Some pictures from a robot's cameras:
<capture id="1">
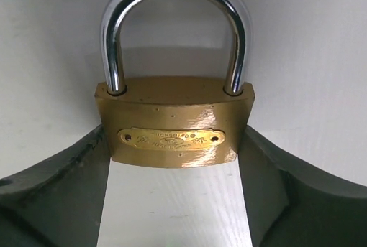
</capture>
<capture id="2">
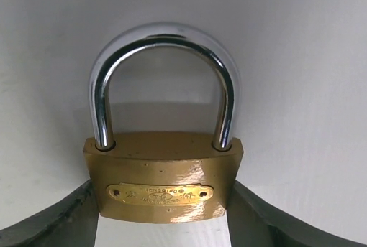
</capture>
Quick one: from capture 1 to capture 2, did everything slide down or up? down
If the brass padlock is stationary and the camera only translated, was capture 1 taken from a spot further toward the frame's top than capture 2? no
